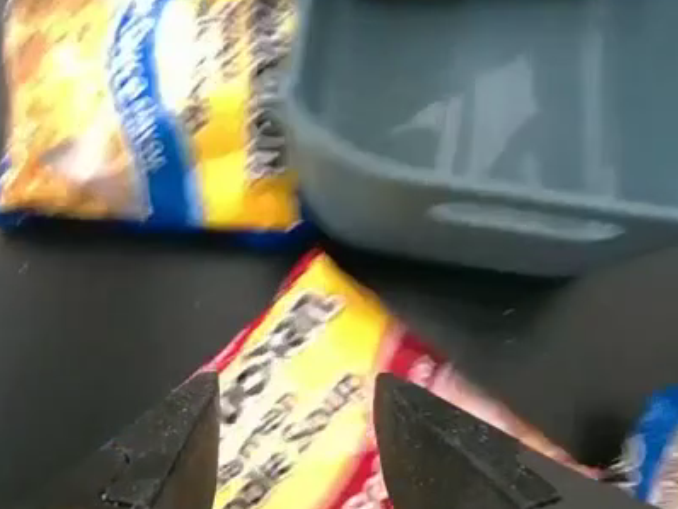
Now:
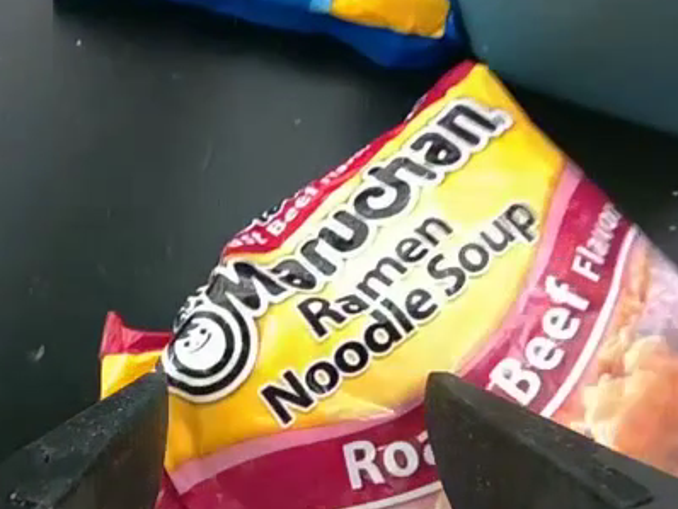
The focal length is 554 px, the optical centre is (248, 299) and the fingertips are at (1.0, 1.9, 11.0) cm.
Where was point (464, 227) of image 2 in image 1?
[311, 395]
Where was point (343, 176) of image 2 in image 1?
[226, 358]
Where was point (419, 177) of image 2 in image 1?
[279, 357]
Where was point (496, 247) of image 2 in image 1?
[336, 409]
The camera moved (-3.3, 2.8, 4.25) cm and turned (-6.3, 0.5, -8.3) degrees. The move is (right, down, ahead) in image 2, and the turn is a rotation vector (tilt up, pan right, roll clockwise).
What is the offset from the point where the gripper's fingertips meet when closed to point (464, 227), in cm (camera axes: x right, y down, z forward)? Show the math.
Same point in image 1: (311, 395)
Lens distortion: small
With the camera's turn undone = (311, 395) rotated by (6.3, -0.5, 8.3) degrees = (295, 341)
Parallax in x = 295 - 464 = -169 px
Pixels from centre = 295 - 248 = 47 px
Depth = (focal length * move right - pixels from centre * move ahead) / parallax = (554 * (-3.3) - 47 * 4.25) / (-169) = (-1828.2 - 199.75) / (-169) = -2027.95 / (-169) = 12.0 cm
Right of the camera = (x - centre x) * depth / focal length = (464 - 248) * 12.0 / 554 = 4.7 cm
Down from the camera = (y - centre y) * depth / focal length = (227 - 299) * 12.0 / 554 = -1.6 cm
Offset = (right, down, depth) - fingertips = (4.7, -1.6, 12.0) - (1.0, 1.9, 11.0) = (3.7, -3.5, 1.0) cm
If I closed now, would that point be between the fingertips? no
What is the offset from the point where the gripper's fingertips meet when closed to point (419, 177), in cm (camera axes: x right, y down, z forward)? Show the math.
Same point in image 1: (279, 357)
Lens distortion: small
With the camera's turn undone = (279, 357) rotated by (6.3, -0.5, 8.3) degrees = (270, 300)
Parallax in x = 270 - 419 = -149 px
Pixels from centre = 270 - 248 = 22 px
Depth = (focal length * move right - pixels from centre * move ahead) / parallax = (554 * (-3.3) - 22 * 4.25) / (-149) = (-1828.2 - 93.5) / (-149) = -1921.7 / (-149) = 12.9 cm
Right of the camera = (x - centre x) * depth / focal length = (419 - 248) * 12.9 / 554 = 4.0 cm
Down from the camera = (y - centre y) * depth / focal length = (177 - 299) * 12.9 / 554 = -2.8 cm
Offset = (right, down, depth) - fingertips = (4.0, -2.8, 12.9) - (1.0, 1.9, 11.0) = (3.0, -4.7, 1.9) cm
If I closed now, would that point be between the fingertips? no
